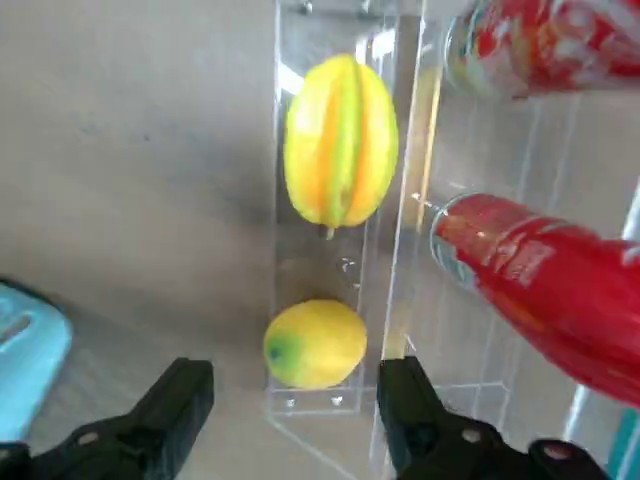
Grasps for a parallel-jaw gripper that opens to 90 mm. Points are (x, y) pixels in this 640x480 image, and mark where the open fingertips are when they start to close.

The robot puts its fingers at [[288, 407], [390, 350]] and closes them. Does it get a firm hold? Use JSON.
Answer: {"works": false, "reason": "slips"}

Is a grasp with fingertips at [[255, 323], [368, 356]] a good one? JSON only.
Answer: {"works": true}

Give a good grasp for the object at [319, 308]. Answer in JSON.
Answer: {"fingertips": [[263, 371], [372, 315]]}

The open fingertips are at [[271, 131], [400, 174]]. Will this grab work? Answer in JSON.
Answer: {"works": true}

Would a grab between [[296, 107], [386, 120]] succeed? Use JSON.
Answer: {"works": false, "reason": "slips"}

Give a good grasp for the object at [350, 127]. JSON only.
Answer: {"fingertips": [[268, 143], [409, 147]]}

